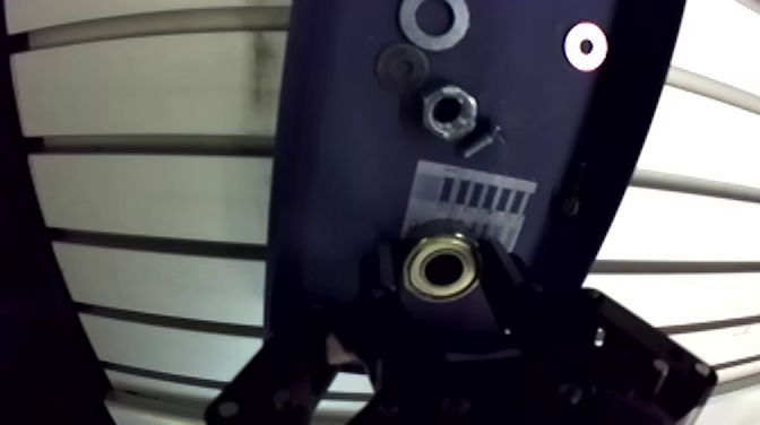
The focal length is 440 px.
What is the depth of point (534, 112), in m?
0.150
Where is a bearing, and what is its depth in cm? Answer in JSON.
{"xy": [443, 268], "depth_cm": 17.7}
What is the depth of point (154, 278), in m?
0.198
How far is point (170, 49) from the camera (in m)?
0.144
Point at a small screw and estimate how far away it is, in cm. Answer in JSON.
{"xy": [481, 141], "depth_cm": 15.1}
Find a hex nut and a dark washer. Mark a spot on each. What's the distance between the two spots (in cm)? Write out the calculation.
Hex nut: pixel (449, 111), depth ≈ 14.5 cm
Dark washer: pixel (402, 64), depth ≈ 14.2 cm
Gap across the image ≈ 2.3 cm
Depth gap = 14.5 - 14.2 = 0.3 cm
Straight-line distance = √(gap across the image² + depth gap²) = √(2.3² + 0.3²) = 2.3 cm
